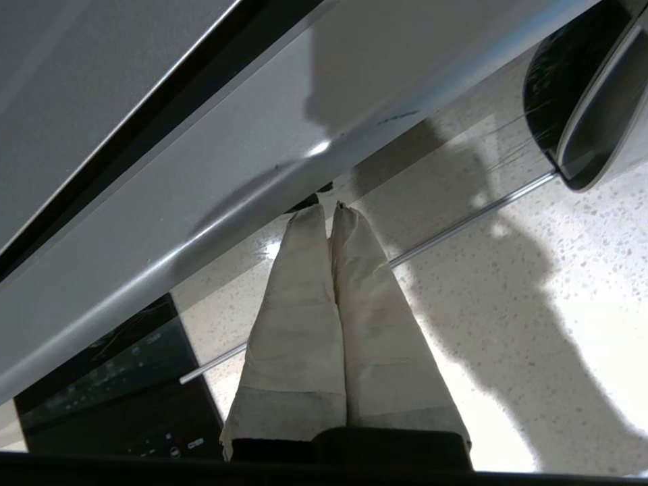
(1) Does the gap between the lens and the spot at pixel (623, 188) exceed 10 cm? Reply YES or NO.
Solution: YES
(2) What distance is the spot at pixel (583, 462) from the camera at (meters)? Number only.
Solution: 0.311
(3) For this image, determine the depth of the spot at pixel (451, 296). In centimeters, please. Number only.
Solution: 35.1
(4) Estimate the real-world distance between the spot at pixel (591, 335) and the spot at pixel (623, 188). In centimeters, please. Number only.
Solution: 10.3
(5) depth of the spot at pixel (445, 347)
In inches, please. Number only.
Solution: 13.7
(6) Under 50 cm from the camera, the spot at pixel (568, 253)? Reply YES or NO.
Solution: YES
